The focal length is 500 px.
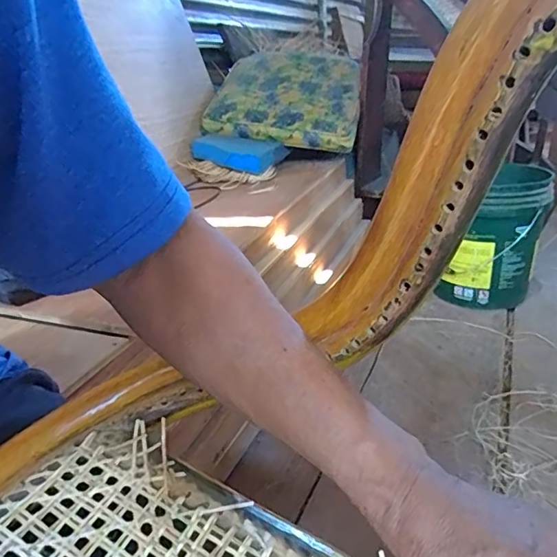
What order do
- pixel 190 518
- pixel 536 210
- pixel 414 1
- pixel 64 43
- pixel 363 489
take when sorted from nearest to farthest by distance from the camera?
pixel 64 43, pixel 363 489, pixel 190 518, pixel 536 210, pixel 414 1

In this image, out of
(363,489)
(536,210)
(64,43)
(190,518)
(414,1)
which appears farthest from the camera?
(414,1)

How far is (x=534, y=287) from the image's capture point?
1.381 m

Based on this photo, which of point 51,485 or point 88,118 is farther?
point 51,485

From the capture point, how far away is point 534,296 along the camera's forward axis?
1.347m

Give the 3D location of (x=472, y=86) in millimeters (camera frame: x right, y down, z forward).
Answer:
(90, -89, 230)

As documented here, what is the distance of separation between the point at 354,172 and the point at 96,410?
1472 mm

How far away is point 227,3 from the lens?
2.093 m

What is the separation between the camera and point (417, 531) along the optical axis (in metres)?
0.250

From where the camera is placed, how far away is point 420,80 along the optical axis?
2147mm

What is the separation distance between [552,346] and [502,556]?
1019 mm

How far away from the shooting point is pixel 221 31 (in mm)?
2027

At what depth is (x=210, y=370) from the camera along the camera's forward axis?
0.293 metres

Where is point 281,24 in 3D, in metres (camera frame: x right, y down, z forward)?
(0.014, -1.188, 2.317)

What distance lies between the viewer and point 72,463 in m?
0.334

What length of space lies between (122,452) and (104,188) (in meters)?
0.188

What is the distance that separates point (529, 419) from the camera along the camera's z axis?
2.926ft

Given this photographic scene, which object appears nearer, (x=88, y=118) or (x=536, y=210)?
(x=88, y=118)

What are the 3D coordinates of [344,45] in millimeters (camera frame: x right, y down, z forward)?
(297, -1058, 2246)

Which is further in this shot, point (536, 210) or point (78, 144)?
point (536, 210)

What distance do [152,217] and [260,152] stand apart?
1164 millimetres

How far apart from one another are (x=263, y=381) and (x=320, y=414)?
3.7 cm

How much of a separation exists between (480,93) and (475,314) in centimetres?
114.6
